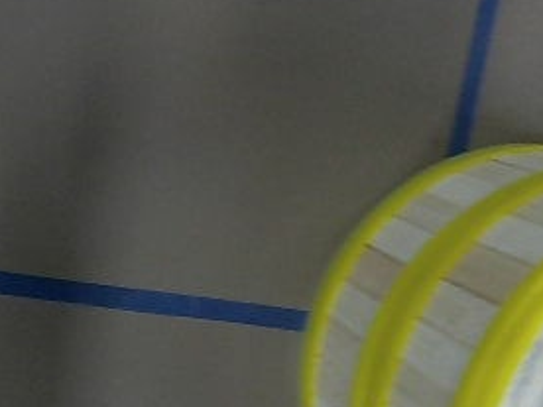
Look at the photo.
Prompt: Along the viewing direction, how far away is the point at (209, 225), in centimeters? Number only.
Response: 41

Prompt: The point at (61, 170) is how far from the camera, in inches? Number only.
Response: 15

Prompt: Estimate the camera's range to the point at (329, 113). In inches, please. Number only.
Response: 16

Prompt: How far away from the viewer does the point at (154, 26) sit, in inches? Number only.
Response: 15

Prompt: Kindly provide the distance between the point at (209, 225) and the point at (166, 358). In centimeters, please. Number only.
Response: 6

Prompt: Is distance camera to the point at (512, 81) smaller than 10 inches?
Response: No.

